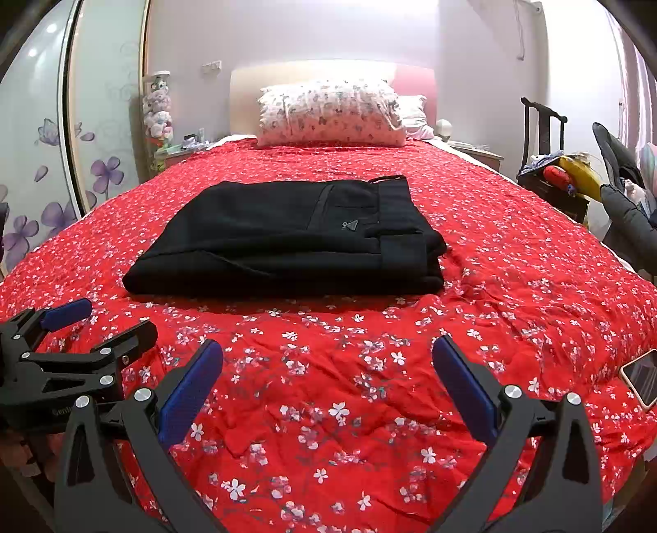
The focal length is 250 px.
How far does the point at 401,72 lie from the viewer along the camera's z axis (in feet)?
4.391

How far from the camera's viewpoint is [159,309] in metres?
0.189

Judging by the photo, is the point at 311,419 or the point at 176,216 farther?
the point at 176,216

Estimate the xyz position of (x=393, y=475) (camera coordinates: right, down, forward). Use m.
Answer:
(0.032, 0.104, 0.091)

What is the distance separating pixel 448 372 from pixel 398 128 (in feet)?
3.726

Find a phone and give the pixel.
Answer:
(643, 377)

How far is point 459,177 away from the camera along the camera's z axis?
0.623 metres

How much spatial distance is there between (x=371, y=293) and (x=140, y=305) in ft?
0.714

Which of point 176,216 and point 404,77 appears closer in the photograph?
point 176,216

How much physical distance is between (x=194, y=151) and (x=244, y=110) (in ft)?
1.523

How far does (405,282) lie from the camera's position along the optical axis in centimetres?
20.6

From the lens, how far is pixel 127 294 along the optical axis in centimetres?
20.8

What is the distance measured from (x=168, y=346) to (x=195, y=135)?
1.969 metres

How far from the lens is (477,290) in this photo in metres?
0.198

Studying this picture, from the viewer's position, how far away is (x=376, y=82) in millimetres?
959

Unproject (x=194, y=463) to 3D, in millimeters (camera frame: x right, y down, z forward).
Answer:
(-69, 101, 86)

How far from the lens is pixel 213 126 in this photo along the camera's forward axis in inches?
63.36

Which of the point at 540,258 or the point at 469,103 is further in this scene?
the point at 469,103
